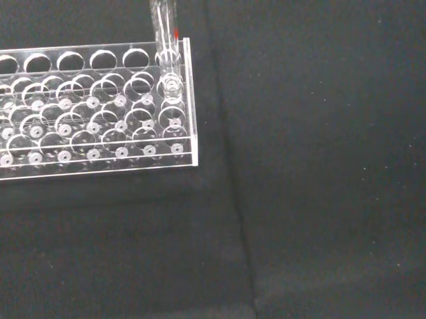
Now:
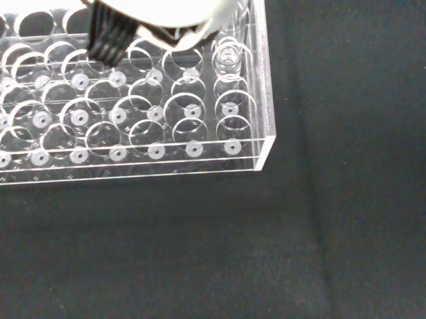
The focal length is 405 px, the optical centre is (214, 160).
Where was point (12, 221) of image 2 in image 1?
[12, 206]
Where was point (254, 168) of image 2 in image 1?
[192, 163]
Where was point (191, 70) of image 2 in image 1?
[146, 95]
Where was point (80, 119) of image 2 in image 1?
[65, 131]
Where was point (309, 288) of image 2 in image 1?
[231, 246]
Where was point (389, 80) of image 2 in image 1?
[287, 102]
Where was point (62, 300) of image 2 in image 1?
[51, 262]
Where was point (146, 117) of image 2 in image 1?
[113, 128]
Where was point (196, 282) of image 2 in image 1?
[151, 245]
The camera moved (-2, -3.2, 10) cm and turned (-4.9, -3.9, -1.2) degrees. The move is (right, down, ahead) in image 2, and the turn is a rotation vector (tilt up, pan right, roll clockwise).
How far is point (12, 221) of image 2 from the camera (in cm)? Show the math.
Same point in image 1: (12, 206)
Lens distortion: small
With the camera's turn undone = (12, 206) rotated by (4.9, 3.9, 1.2) degrees = (46, 166)
Disparity in y = 166 - 221 = -55 px
Pixels from centre = 166 - 160 = 6 px
Depth = (focal length * move down - pixels from centre * move ahead) / disparity = (405 * (-3.2) - 6 * 10) / (-55) = (-1296 - 60) / (-55) = -1356 / (-55) = 24.7 cm
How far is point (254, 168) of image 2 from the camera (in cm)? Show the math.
Same point in image 1: (192, 163)
Lens distortion: small
With the camera's turn undone = (192, 163) rotated by (4.9, 3.9, 1.2) degrees = (220, 128)
Disparity in y = 128 - 168 = -40 px
Pixels from centre = 128 - 160 = -32 px
Depth = (focal length * move down - pixels from centre * move ahead) / disparity = (405 * (-3.2) - (-32) * 10) / (-40) = (-1296 - (-320)) / (-40) = -976 / (-40) = 24.4 cm
